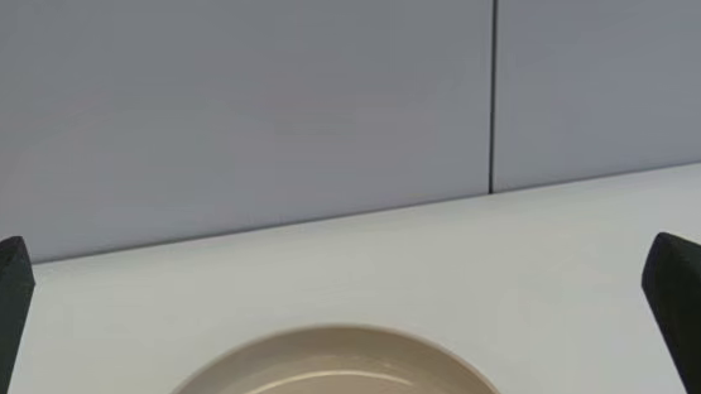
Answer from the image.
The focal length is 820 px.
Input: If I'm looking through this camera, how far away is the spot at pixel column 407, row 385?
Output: 18.7 inches
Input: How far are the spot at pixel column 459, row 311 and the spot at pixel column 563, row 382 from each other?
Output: 3.4 inches
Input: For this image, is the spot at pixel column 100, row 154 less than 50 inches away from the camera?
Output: yes
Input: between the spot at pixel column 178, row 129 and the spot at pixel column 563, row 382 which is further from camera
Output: the spot at pixel column 178, row 129
